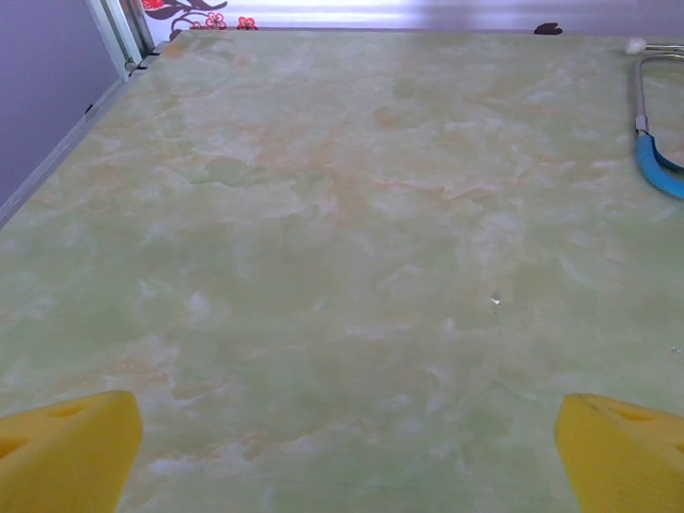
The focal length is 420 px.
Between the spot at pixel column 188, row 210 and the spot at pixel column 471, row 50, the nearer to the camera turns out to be the spot at pixel column 188, row 210.
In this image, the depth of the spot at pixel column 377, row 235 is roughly 0.221 m.
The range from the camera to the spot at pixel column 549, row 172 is 0.249 m.
